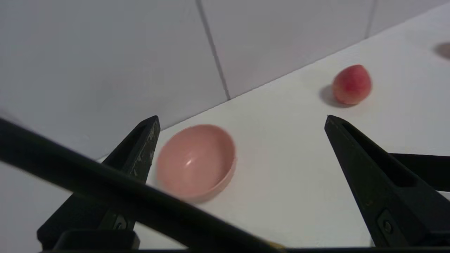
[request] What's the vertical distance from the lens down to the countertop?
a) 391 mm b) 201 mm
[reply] a
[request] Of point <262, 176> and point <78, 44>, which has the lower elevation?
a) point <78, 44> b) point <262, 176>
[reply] b
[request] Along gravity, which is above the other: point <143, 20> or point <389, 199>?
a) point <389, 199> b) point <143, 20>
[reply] a
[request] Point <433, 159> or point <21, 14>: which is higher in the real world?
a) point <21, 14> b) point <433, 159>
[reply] a
